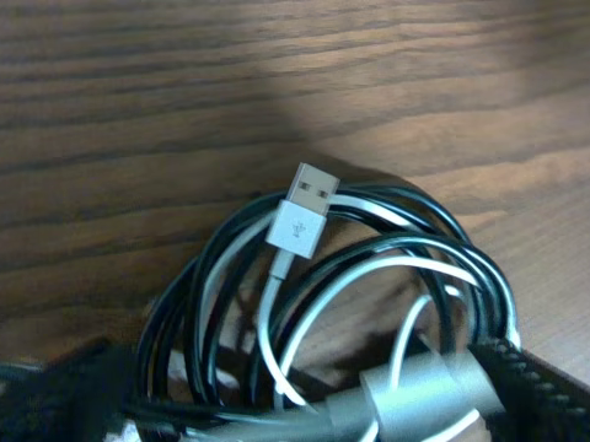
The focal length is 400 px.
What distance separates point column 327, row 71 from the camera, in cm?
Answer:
The z-distance from the camera to point column 327, row 71 is 15.1 cm.
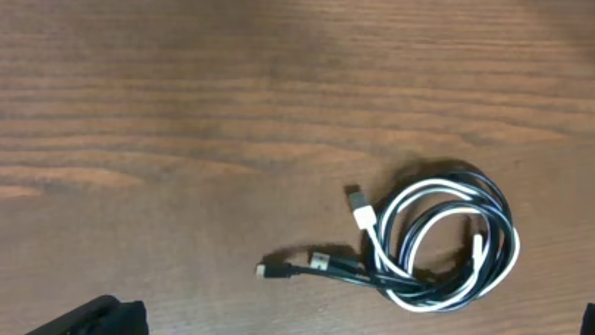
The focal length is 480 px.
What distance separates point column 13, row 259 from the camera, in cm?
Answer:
The z-distance from the camera to point column 13, row 259 is 32.1 cm.
